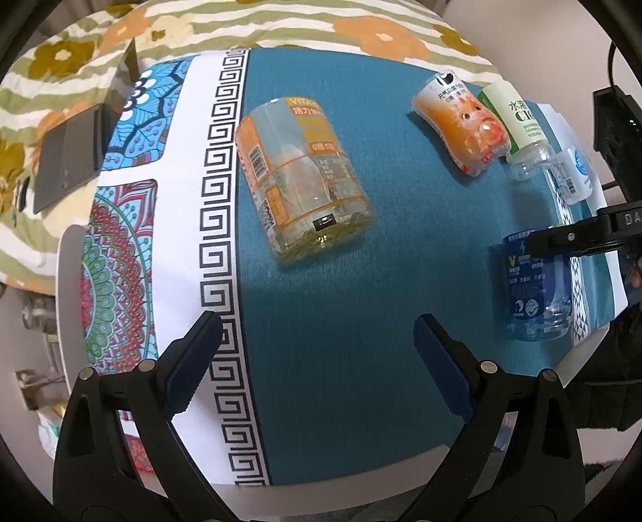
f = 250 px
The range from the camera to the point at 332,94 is 19 centimeters.
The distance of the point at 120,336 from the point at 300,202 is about 16 centimeters.
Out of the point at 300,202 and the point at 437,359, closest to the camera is the point at 437,359.
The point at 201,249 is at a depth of 15 centimeters.
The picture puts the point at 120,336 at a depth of 12 centimeters.
